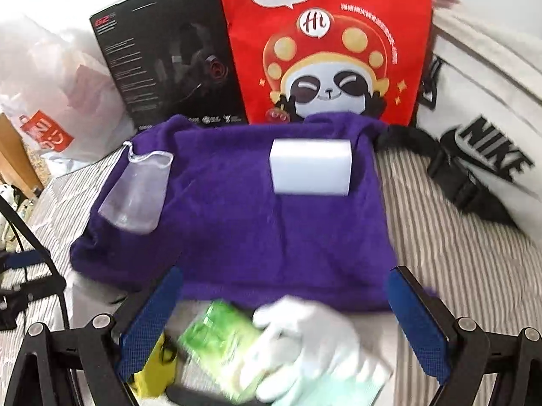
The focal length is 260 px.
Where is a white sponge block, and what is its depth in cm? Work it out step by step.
Pixel: (311, 166)
Edge pixels: (270, 166), (351, 167)
Apparent size = sqrt((351 - 270)**2 + (167 - 166)**2) = 81 px
Actual size ~ 8.0 cm
Distance = focal length * actual size / apparent size = 260 * 8.0 / 81 = 25.7 cm
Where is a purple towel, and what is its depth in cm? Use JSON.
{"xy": [271, 220], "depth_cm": 26.7}
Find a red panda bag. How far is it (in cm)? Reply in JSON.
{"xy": [322, 27], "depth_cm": 24.2}
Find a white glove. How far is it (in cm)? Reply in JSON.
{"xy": [309, 344], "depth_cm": 14.5}
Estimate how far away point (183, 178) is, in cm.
31.6
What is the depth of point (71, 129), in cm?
30.6
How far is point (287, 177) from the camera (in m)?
0.27
